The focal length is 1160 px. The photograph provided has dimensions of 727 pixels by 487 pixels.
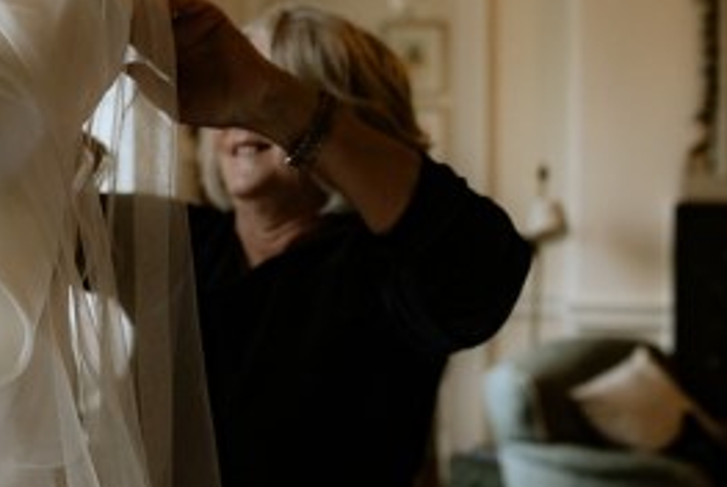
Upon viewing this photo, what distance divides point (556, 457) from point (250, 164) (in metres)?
2.63

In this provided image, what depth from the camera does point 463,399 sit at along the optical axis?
491 cm

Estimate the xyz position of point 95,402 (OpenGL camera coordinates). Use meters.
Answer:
(-0.19, -0.11, -0.80)

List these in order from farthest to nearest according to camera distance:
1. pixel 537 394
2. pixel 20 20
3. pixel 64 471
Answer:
1. pixel 537 394
2. pixel 64 471
3. pixel 20 20

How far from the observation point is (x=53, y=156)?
0.70 metres

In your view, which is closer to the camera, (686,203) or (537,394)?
(537,394)

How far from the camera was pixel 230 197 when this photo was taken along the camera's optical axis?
133cm

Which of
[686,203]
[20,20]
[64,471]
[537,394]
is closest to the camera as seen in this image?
[20,20]

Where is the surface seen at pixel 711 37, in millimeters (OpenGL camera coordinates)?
(1325, 791, -4607)

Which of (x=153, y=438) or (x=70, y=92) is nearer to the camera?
(x=70, y=92)

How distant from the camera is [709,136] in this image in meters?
4.64

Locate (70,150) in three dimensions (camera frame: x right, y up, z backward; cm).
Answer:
(-19, 6, -73)

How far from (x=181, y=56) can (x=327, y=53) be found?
0.28 meters

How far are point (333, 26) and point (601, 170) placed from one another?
3658 millimetres

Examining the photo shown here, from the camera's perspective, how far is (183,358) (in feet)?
2.82

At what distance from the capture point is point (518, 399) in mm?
3757

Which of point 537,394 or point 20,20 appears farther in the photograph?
point 537,394

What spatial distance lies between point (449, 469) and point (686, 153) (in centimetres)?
155

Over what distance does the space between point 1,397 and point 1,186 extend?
146 mm

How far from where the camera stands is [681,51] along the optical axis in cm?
467

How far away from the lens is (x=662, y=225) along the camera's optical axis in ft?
15.4

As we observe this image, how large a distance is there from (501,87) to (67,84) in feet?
14.0

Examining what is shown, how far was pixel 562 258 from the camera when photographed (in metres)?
4.77
